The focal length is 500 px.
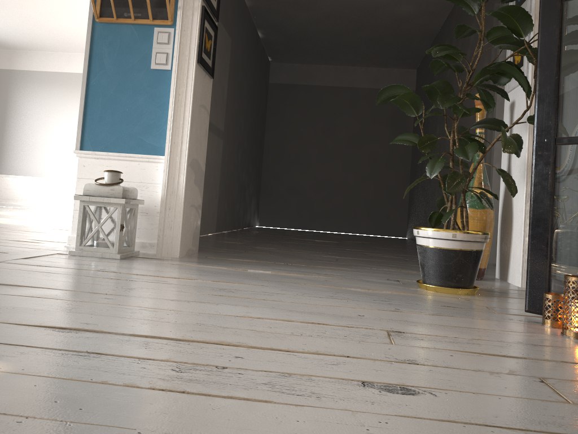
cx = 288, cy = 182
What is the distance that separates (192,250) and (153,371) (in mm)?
2300

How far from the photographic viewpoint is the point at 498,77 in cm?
239

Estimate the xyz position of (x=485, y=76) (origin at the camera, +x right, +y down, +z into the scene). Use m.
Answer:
(0.94, -0.51, 2.39)

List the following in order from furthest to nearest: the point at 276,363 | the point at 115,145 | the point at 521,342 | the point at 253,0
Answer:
the point at 253,0 → the point at 115,145 → the point at 521,342 → the point at 276,363

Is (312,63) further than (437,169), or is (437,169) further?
(312,63)

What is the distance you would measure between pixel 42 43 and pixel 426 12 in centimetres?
675

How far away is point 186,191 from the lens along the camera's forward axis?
9.86 feet

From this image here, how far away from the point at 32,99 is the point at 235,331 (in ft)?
31.8

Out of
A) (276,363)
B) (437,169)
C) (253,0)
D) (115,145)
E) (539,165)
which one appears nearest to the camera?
(276,363)

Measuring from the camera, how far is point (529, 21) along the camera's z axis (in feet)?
7.11

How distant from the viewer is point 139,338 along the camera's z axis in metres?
1.18

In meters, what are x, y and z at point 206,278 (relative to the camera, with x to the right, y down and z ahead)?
(-0.36, 0.42, 2.20)

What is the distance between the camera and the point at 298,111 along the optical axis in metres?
9.05

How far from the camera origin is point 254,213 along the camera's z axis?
28.0 ft

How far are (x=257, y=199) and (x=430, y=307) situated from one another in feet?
22.5

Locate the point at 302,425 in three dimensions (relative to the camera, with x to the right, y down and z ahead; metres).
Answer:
(0.02, 0.37, 0.77)

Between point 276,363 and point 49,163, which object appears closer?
point 276,363

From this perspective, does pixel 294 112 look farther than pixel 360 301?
Yes

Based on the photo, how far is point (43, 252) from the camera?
2.68 meters

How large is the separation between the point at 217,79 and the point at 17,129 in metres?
6.06

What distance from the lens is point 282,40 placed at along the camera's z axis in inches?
311

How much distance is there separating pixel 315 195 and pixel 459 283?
21.8ft

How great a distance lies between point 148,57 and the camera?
3070mm
